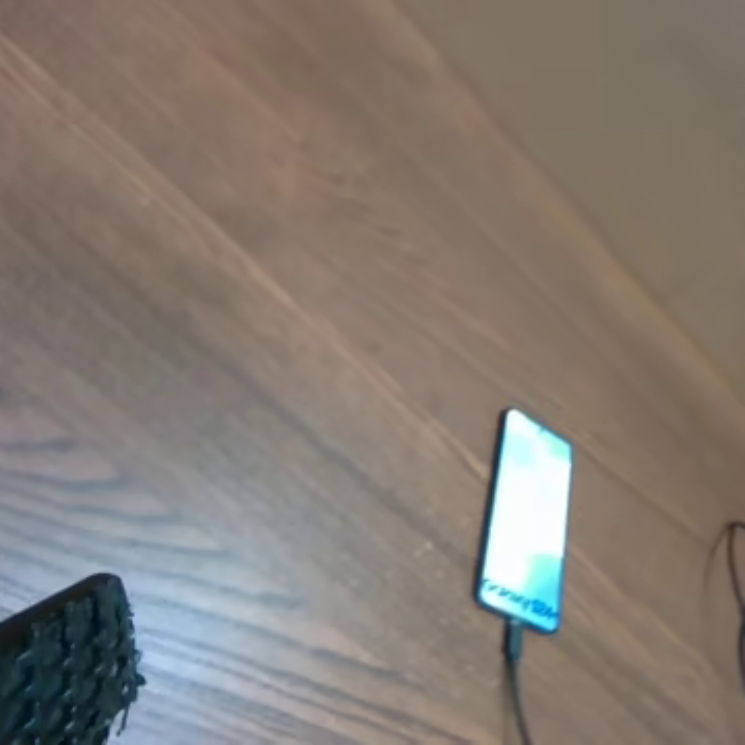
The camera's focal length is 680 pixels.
Length of the phone (longest side)? Use a full sentence. -> The true length of the phone, not its pixel size, is 15.3 centimetres.
What's the distance from my viewpoint to the phone? Use a full sentence. -> The phone lies at roughly 47.3 centimetres from the camera.
